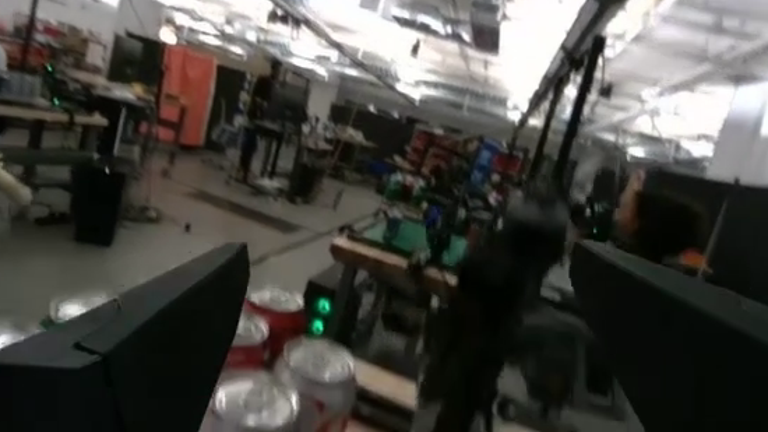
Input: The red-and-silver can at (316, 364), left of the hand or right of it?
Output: left
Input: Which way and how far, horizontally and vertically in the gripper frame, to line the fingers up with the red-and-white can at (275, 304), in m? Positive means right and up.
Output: [-0.097, -0.182]
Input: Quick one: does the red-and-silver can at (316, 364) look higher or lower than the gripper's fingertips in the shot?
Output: lower
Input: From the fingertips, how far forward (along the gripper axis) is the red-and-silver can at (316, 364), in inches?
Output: 6.3
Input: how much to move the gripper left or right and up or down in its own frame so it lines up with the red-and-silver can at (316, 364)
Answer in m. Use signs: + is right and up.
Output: [-0.051, -0.174]
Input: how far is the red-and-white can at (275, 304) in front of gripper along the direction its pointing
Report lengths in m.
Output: 0.245
